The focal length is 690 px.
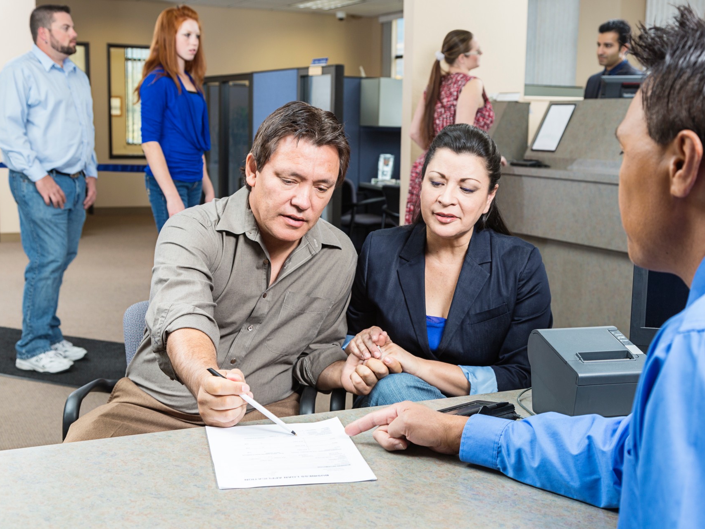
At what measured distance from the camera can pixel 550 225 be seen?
146 inches

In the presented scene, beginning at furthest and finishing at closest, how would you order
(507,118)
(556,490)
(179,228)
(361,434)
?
(507,118) > (179,228) > (361,434) > (556,490)

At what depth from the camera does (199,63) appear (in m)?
3.37

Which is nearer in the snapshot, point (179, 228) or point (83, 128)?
point (179, 228)

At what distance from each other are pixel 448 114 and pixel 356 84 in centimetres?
248

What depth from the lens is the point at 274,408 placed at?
1700 mm

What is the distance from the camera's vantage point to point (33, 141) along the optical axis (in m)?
3.28

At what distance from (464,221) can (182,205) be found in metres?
1.76

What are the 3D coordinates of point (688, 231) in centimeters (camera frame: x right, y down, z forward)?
(33, -3, 67)

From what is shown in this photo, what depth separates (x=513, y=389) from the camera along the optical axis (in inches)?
64.3

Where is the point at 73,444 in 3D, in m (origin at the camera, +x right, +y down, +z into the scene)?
(-0.45, 0.29, 1.11)

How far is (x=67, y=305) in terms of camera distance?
489 cm

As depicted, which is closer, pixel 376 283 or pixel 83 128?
pixel 376 283

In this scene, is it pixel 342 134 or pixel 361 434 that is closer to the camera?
pixel 361 434

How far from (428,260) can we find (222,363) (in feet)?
2.02

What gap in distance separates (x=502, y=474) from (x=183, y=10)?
2.81 meters

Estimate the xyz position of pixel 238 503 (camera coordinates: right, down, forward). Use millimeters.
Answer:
(-156, 326, 949)

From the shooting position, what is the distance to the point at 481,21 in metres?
4.76

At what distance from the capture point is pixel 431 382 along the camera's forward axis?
5.36 ft

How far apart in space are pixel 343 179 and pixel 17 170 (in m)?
2.08

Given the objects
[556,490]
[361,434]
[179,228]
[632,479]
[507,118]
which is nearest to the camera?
[632,479]

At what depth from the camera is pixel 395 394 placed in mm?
1552

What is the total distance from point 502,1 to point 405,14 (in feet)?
2.44
